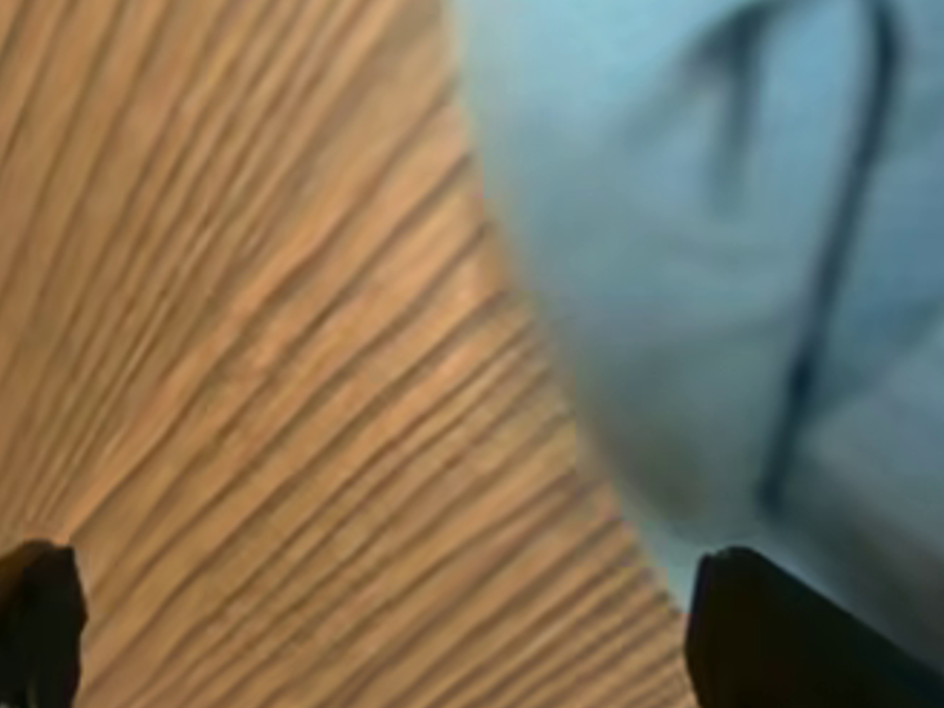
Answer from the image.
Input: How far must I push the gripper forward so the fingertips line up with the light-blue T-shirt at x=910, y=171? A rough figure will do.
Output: 2 in.
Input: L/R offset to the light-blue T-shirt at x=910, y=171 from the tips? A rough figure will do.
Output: Right: 3 in.
